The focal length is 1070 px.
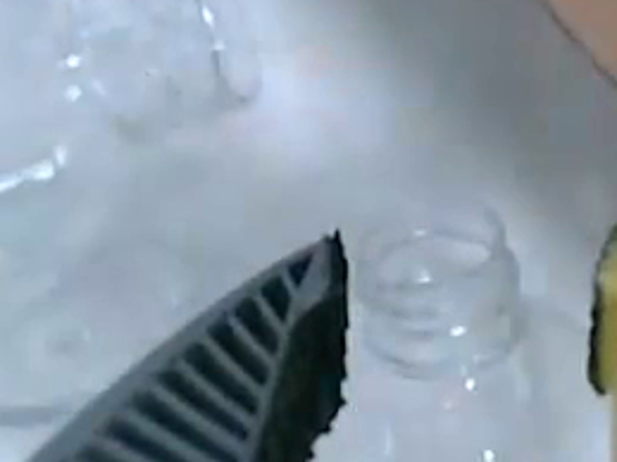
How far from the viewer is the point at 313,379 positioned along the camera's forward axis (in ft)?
0.383

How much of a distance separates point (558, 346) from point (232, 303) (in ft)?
0.205

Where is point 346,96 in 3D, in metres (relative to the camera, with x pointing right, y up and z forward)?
(0.005, 0.018, 0.144)

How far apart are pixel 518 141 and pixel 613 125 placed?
0.013 meters

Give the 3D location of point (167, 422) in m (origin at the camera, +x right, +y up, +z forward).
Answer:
(-0.013, -0.017, 0.103)

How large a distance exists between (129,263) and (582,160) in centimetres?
6.6

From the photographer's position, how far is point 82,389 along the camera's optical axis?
16.8 cm

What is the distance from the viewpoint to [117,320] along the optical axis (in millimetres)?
162

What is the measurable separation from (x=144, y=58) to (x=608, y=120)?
0.063 m

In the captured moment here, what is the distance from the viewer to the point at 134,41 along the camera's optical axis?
0.466ft

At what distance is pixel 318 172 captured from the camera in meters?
0.150

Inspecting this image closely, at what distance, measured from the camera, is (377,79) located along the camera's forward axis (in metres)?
0.142

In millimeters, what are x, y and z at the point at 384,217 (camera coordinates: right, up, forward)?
(11, 2, 152)

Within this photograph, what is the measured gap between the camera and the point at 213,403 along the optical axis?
0.106 m

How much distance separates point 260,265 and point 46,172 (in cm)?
3.2

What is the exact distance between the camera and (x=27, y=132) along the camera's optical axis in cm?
14.7

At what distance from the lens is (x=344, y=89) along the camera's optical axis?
0.143 meters
